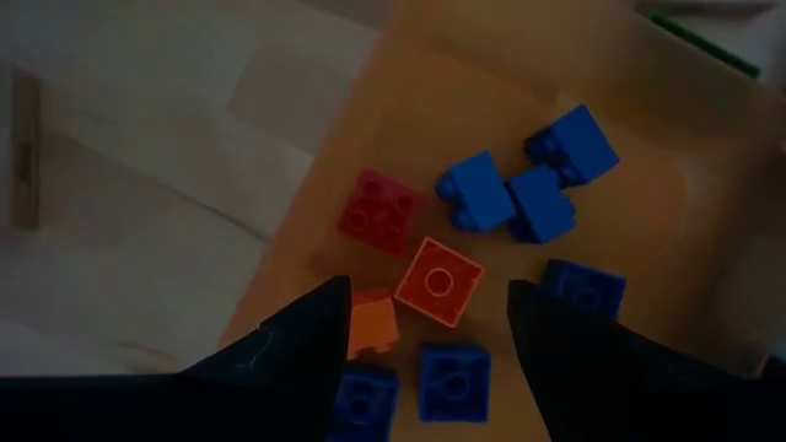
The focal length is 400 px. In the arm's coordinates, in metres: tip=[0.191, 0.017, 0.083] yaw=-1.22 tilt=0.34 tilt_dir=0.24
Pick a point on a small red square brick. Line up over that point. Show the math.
Small red square brick: at (439, 281)
Spot straight below the gripper: (412, 258)
Gap right in the picture ≈ 0.013 m
Gap up in the picture ≈ -0.011 m
Picture right, in the arm's axes = (cos(yaw), sin(yaw)) = (cos(-1.22), sin(-1.22)) = (0.344, -0.939)
Picture up, in the arm's axes = (-sin(yaw), cos(yaw)) = (0.939, 0.344)
Move = gap right × picture right + gap up × picture up = 0.013 × (0.344, -0.939) + (-0.011) × (0.939, 0.344) = (-0.006, -0.016) m
New position = tip + move = (0.191, 0.017) + (-0.006, -0.016) = (0.185, 0.001) m
Distance to move = √((-0.006)² + (-0.016)²) = 0.017 m
Lined up before moving (within 0.02 m)? 0.017 < 0.02, so yes
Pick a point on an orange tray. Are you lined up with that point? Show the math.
Orange tray: at (688, 184)
Spot straight below the gripper: (412, 258)
Gap right in the picture ≈ 0.153 m
Gap up in the picture ≈ 0.037 m
Picture right, in the arm's axes = (cos(yaw), sin(yaw)) = (cos(-1.22), sin(-1.22)) = (0.344, -0.939)
Picture up, in the arm's axes = (-sin(yaw), cos(yaw)) = (0.939, 0.344)
Move = gap right × picture right + gap up × picture up = 0.153 × (0.344, -0.939) + 0.037 × (0.939, 0.344) = (0.087, -0.131) m
New position = tip + move = (0.191, 0.017) + (0.087, -0.131) = (0.278, -0.114) m
Distance to move = √(0.087² + (-0.131)²) = 0.157 m
Lined up (within 0.02 m)? 0.157 ≥ 0.02, so no
